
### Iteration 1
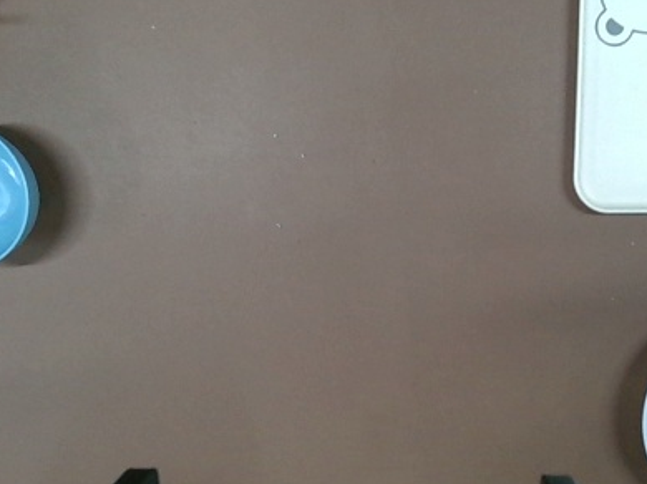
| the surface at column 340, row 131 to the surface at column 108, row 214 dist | 240 mm. |

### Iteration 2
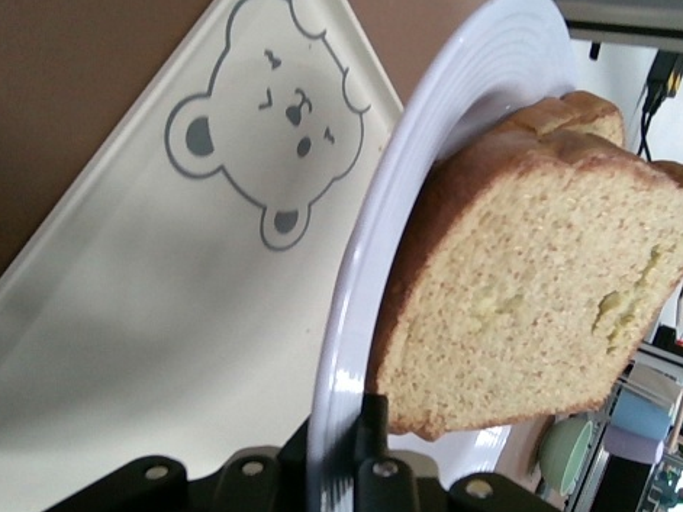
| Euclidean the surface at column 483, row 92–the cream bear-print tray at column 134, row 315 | 166 mm. |
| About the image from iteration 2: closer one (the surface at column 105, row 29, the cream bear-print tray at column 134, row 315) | The surface at column 105, row 29. |
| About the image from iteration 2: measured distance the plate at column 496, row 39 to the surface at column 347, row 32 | 136 mm. |
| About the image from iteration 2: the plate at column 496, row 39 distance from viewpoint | 161 mm. |
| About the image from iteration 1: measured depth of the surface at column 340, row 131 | 616 mm. |
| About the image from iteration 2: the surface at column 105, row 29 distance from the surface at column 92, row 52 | 9 mm. |
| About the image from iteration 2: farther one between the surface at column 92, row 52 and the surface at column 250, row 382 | The surface at column 250, row 382. |
